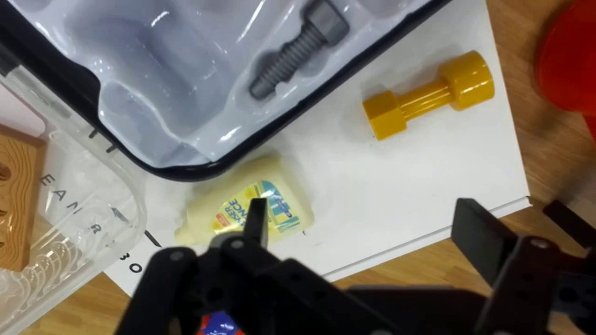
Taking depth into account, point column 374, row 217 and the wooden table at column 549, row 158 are 23.6 cm apart.
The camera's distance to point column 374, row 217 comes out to 26.0 cm.
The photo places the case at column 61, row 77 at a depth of 15.7 cm.
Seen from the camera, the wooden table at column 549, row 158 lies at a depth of 36.1 cm.
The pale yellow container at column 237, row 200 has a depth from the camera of 21.8 cm.
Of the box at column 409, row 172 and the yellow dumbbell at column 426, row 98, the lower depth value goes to the yellow dumbbell.
